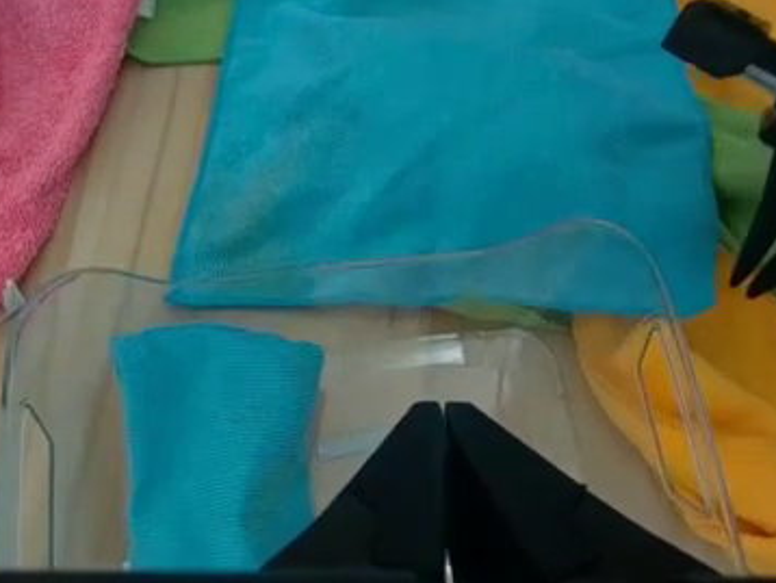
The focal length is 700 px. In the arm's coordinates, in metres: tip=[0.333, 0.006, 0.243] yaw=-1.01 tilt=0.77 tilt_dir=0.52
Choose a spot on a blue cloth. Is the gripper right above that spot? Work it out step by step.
Blue cloth: at (217, 382)
Going straight down, the gripper lands at: (387, 572)
Gap right in the image ≈ -0.076 m
Gap up in the image ≈ 0.073 m
Image right, in the arm's axes = (cos(yaw), sin(yaw)) = (cos(-1.01), sin(-1.01)) = (0.532, -0.847)
Image up, in the arm's axes = (-sin(yaw), cos(yaw)) = (0.847, 0.532)
Move = gap right × image right + gap up × image up = -0.076 × (0.532, -0.847) + 0.073 × (0.847, 0.532) = (0.021, 0.103) m
Target = tip + move = (0.333, 0.006) + (0.021, 0.103) = (0.354, 0.109) m
Length of the move = √(0.021² + 0.103²) = 0.105 m
Lined up (within 0.02 m)? 0.105 ≥ 0.02, so no
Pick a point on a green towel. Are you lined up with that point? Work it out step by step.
Green towel: at (174, 40)
Going straight down, the gripper lands at: (387, 572)
Gap right in the image ≈ -0.132 m
Gap up in the image ≈ 0.301 m
Image right, in the arm's axes = (cos(yaw), sin(yaw)) = (cos(-1.01), sin(-1.01)) = (0.532, -0.847)
Image up, in the arm's axes = (-sin(yaw), cos(yaw)) = (0.847, 0.532)
Move = gap right × image right + gap up × image up = -0.132 × (0.532, -0.847) + 0.301 × (0.847, 0.532) = (0.185, 0.272) m
Target = tip + move = (0.333, 0.006) + (0.185, 0.272) = (0.518, 0.278) m
Length of the move = √(0.185² + 0.272²) = 0.329 m
Lined up (within 0.02 m)? 0.329 ≥ 0.02, so no
